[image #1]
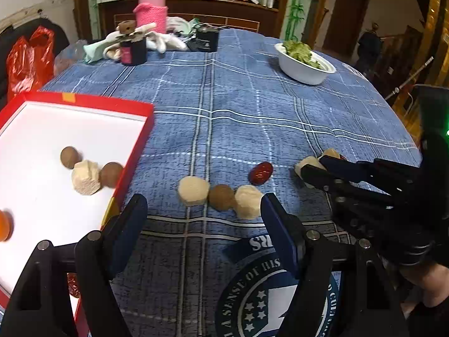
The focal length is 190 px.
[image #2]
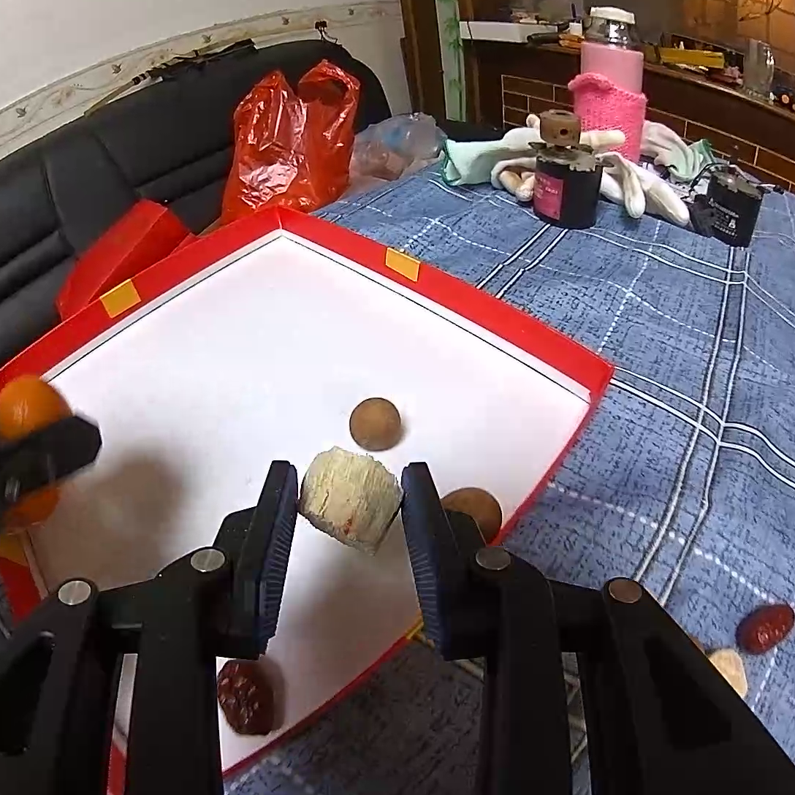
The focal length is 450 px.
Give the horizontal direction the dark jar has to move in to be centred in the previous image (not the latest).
Right
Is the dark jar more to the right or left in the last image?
Right
